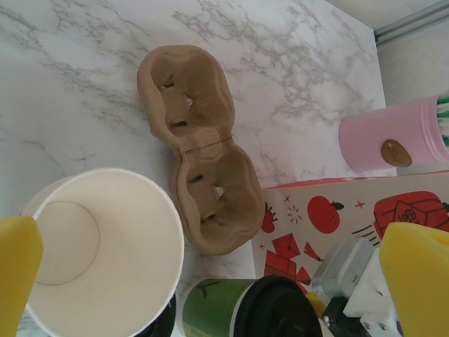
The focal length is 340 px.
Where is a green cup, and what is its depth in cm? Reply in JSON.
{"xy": [218, 310], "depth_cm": 28.9}
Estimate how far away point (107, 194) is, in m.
0.225
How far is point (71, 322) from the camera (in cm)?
17.4
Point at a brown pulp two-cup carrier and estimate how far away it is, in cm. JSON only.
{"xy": [193, 142], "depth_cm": 33.9}
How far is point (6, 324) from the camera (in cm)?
8.1
